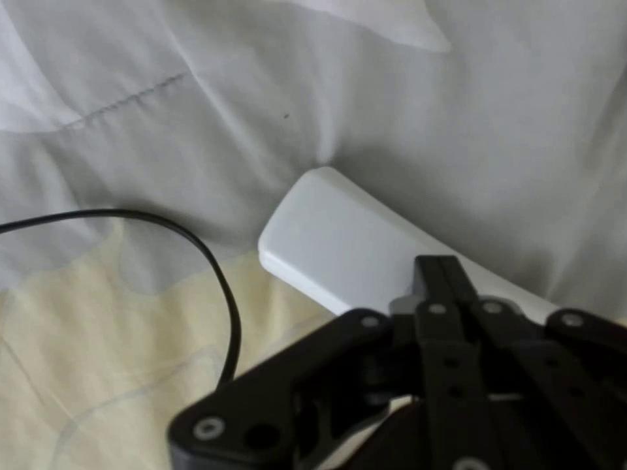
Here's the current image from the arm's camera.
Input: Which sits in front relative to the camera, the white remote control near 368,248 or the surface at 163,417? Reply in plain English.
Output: Depth-wise, of the white remote control near 368,248 and the surface at 163,417, the nearer is the white remote control near 368,248.
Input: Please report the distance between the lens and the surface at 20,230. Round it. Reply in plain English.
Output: Along the camera's viewing axis, the surface at 20,230 is 19 centimeters out.
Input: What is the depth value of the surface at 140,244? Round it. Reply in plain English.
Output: Relative to the camera, the surface at 140,244 sits at a depth of 20 centimeters.
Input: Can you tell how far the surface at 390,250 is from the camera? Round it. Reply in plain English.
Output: The camera sees the surface at 390,250 at a depth of 17 centimeters.
